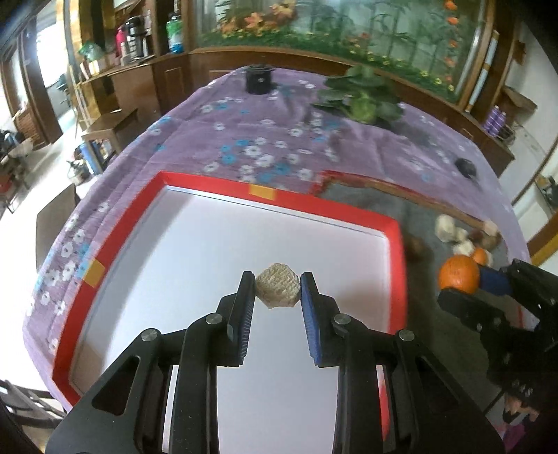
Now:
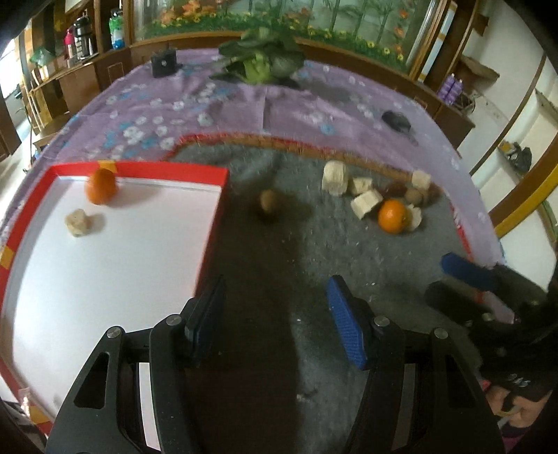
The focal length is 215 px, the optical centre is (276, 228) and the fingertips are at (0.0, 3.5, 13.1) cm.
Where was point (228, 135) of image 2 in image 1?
[367, 179]
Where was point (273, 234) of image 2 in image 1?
[416, 272]
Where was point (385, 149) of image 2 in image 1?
[464, 198]
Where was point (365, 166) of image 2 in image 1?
[456, 215]
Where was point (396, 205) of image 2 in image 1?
[480, 252]
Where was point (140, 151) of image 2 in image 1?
[277, 178]
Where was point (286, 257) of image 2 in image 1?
[424, 291]
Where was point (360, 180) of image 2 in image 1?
[460, 231]
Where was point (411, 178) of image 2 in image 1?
[484, 226]
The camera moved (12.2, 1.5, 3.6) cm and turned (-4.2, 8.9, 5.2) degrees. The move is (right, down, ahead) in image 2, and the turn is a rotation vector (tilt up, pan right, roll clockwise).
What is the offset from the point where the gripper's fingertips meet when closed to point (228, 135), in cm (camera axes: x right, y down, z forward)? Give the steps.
Same point in image 1: (367, 179)
Lens distortion: too large to triangulate
Estimated depth ≈ 22.6 cm
Right of the camera ≈ -5.4 cm
Down from the camera ≈ -10.6 cm
Offset = (right, down, depth) - fingertips = (-5.4, -10.6, 22.6) - (0.0, 3.5, 13.1) = (-5.4, -14.1, 9.5) cm
Between the fingers? no
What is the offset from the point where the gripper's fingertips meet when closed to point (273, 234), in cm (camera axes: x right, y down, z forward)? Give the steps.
Same point in image 1: (416, 272)
Lens distortion: too large to triangulate
Estimated depth ≈ 17.8 cm
Right of the camera = (x - centre x) × depth / focal length = (273 - 276) × 17.8 / 215 = -0.2 cm
Down from the camera = (y - centre y) × depth / focal length = (234 - 228) × 17.8 / 215 = 0.5 cm
Offset = (right, down, depth) - fingertips = (-0.2, 0.5, 17.8) - (0.0, 3.5, 13.1) = (-0.2, -3.0, 4.7) cm
Between the fingers? no
